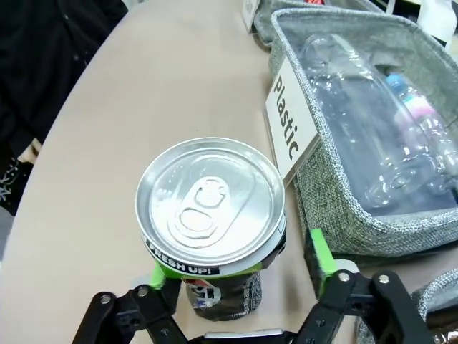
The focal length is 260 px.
the can seen at (x=210, y=196) width:
5.1 centimetres
the can seen at (x=210, y=196) z distance from camera:
9.1 centimetres
